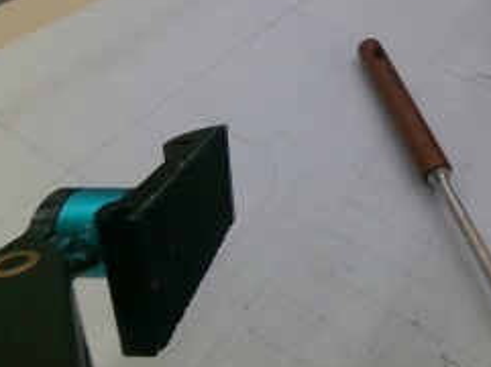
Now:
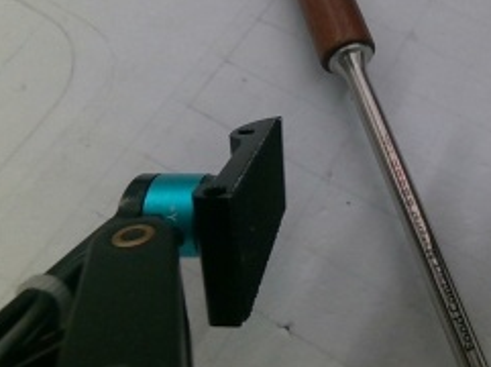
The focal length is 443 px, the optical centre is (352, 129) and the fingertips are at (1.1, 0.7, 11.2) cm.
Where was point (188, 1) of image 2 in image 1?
[335, 141]
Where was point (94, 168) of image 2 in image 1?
[295, 231]
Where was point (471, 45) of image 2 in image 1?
out of view
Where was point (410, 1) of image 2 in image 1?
[465, 145]
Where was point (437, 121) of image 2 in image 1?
[489, 214]
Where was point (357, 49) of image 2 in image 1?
[443, 170]
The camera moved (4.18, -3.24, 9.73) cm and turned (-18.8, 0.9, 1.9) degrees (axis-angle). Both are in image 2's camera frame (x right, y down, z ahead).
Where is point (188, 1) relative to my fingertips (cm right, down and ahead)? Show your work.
Same point in image 1: (335, 141)
Lens distortion: small
With the camera's turn undone = (335, 141) rotated by (18.8, -0.9, -1.9) degrees = (325, -8)
Disparity in x = 325 − 188 = 137 px
Pixels from centre = 325 − 352 = -27 px
Depth = (focal length × move right − pixels from centre × move ahead) / disparity = (443 × 4.18 − (-27) × 9.73) / 137 = (1851.74 − (-262.71)) / 137 = 2114.45 / 137 = 15.4 cm
Right of the camera = (x − centre x) × depth / focal length = (188 − 352) × 15.4 / 443 = -5.7 cm
Down from the camera = (y − centre y) × depth / focal length = (1 − 129) × 15.4 / 443 = -4.4 cm
Offset = (right, down, depth) − fingertips = (-5.7, -4.4, 15.4) − (1.1, 0.7, 11.2) = (-6.8, -5.1, 4.2) cm
Is that point where the fingertips would close? no
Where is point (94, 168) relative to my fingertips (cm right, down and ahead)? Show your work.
Same point in image 1: (295, 231)
Lens distortion: small
With the camera's turn undone = (295, 231) rotated by (18.8, -0.9, -1.9) degrees = (290, 86)
Disparity in x = 290 − 94 = 196 px
Pixels from centre = 290 − 352 = -62 px
Depth = (focal length × move right − pixels from centre × move ahead) / disparity = (443 × 4.18 − (-62) × 9.73) / 196 = (1851.74 − (-603.26)) / 196 = 2455 / 196 = 12.5 cm
Right of the camera = (x − centre x) × depth / focal length = (94 − 352) × 12.5 / 443 = -7.3 cm
Down from the camera = (y − centre y) × depth / focal length = (168 − 129) × 12.5 / 443 = 1.1 cm
Offset = (right, down, depth) − fingertips = (-7.3, 1.1, 12.5) − (1.1, 0.7, 11.2) = (-8.4, 0.4, 1.3) cm
Is that point where the fingertips would close? no
